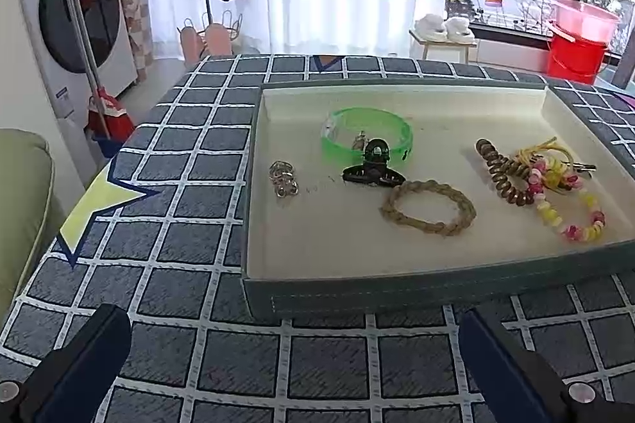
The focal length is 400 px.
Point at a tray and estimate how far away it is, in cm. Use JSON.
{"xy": [323, 252], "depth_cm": 22.7}
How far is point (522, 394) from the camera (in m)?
0.067
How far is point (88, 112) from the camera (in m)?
1.291
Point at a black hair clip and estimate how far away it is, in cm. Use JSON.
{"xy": [373, 170], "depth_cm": 26.0}
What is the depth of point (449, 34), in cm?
153.6
